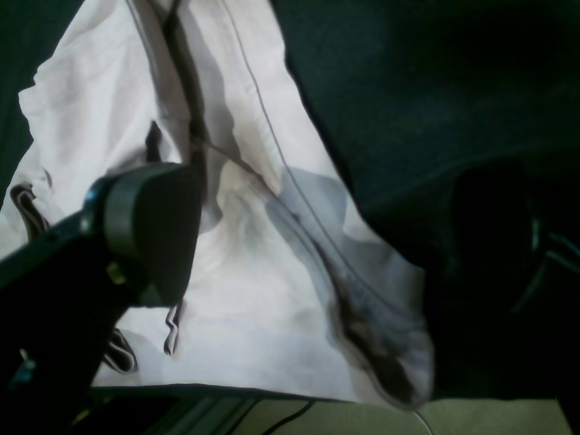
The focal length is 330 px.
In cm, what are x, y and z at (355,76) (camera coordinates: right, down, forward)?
(2.2, -4.7, 10.9)

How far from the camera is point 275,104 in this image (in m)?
0.13

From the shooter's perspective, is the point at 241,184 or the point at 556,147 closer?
the point at 556,147

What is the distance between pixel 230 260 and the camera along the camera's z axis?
145 millimetres

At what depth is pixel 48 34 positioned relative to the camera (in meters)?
0.20

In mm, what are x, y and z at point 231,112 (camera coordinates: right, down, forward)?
(-24, -45, 145)

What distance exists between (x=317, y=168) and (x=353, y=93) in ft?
0.10

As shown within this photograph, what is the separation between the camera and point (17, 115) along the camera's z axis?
0.26m

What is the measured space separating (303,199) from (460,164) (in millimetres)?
57

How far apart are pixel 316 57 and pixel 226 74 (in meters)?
0.04

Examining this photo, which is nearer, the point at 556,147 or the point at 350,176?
the point at 556,147

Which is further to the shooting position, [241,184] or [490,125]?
[241,184]

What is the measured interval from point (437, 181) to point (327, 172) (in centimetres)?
4.1

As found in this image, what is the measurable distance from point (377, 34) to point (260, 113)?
0.179ft

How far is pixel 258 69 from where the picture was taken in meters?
0.13

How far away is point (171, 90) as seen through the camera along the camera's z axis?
0.14 meters

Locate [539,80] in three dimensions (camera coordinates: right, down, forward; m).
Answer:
(0.066, -0.037, 0.081)

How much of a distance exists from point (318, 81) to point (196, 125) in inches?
2.18

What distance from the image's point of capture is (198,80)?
14.2 cm

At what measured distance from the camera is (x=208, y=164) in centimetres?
14.1

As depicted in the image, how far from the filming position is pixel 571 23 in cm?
7.4
